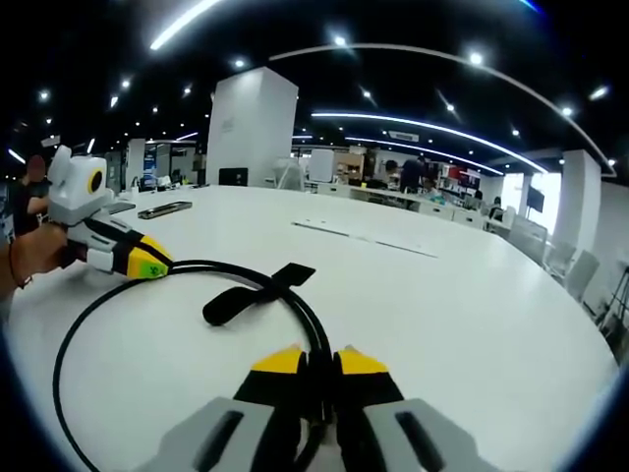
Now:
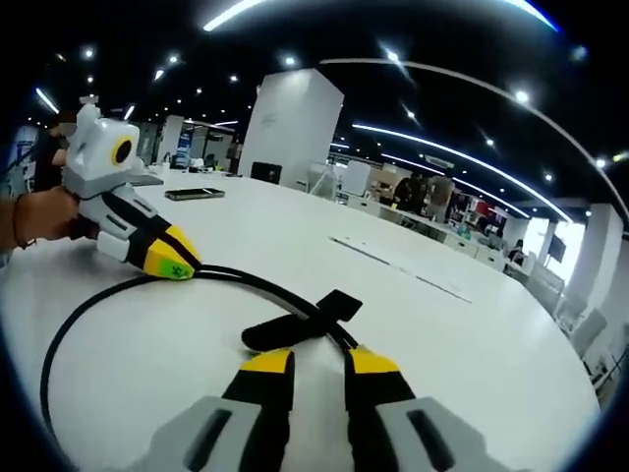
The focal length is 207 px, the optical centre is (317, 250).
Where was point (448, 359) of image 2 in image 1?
[408, 308]
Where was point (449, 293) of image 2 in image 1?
[413, 252]
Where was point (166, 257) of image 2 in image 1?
[144, 259]
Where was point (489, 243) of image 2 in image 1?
[466, 205]
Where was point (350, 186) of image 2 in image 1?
[317, 174]
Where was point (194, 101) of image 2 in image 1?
[152, 121]
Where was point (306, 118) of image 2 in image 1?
[263, 116]
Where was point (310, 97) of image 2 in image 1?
[264, 96]
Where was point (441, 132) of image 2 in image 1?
[400, 106]
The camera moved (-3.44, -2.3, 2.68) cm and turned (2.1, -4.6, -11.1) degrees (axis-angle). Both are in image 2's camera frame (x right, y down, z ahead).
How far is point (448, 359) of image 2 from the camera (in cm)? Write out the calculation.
In image 1: (408, 308)
Lens distortion: too large to triangulate
Estimated depth ~ 14.8 cm
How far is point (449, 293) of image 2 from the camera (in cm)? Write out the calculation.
In image 1: (413, 252)
Lens distortion: too large to triangulate
Estimated depth ~ 29.6 cm
